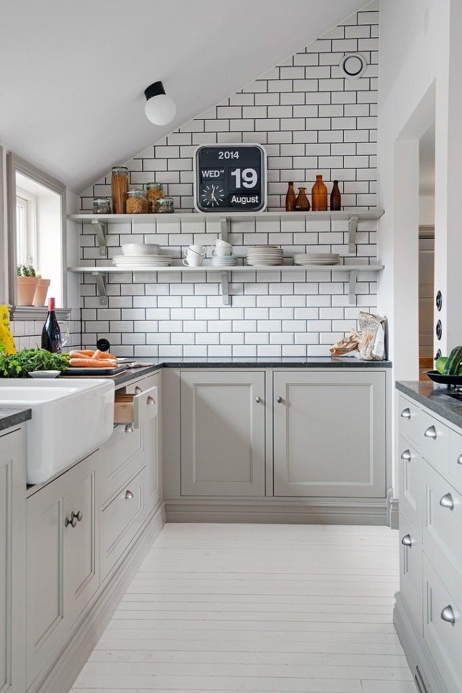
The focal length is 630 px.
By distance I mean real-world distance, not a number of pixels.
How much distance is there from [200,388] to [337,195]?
150 centimetres

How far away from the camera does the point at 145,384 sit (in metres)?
3.24

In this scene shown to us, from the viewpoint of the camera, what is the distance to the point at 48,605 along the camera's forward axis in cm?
178

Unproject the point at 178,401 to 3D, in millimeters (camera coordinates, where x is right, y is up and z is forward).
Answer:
(-307, -325, 3707)

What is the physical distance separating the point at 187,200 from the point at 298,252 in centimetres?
82

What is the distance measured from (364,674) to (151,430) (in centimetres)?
172

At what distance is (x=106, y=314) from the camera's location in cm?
427

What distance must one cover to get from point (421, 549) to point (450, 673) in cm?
42

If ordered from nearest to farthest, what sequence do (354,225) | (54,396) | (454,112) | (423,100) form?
(54,396)
(454,112)
(423,100)
(354,225)

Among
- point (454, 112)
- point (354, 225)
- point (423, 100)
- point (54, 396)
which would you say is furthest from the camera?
point (354, 225)

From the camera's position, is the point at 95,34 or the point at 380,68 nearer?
the point at 95,34

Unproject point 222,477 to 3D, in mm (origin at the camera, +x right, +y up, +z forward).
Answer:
(-52, -769, 3697)

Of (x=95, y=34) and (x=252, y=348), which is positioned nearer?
(x=95, y=34)

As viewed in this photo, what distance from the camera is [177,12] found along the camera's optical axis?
2902 millimetres

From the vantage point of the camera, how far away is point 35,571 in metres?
1.68

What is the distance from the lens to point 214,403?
12.1 feet

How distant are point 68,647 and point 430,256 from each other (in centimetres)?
546

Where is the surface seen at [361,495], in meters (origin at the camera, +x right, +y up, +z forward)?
(0.76, -0.86, 3.66)

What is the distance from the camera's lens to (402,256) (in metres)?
3.62

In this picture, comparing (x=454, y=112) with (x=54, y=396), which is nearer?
(x=54, y=396)

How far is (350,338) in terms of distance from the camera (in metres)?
3.97

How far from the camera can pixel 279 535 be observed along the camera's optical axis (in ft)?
11.5

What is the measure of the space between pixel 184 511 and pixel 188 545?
0.42m
